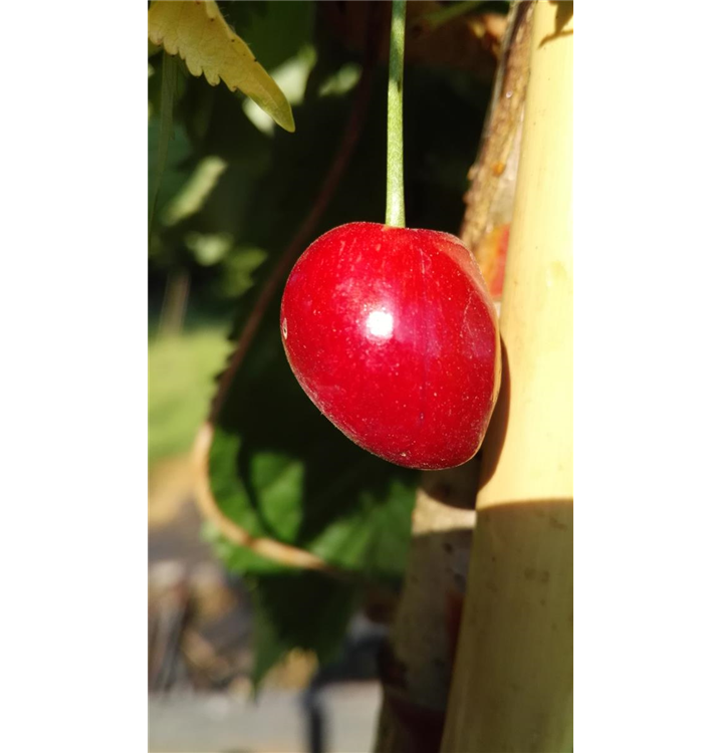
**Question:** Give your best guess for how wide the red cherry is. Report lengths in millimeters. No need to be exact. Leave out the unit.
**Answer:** 19

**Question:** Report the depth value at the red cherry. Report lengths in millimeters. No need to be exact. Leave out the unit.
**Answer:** 127

